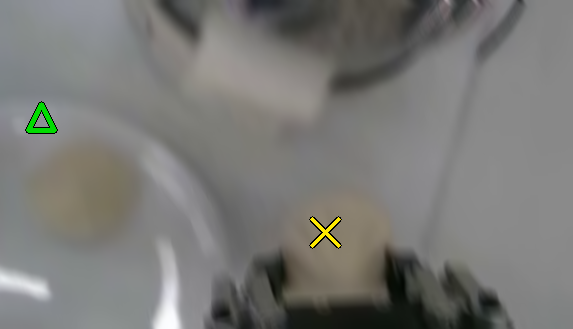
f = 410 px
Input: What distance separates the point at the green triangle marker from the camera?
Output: about 14.5 inches
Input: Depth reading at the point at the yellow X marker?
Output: about 9.3 inches
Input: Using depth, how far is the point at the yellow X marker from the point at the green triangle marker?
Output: about 11.1 inches
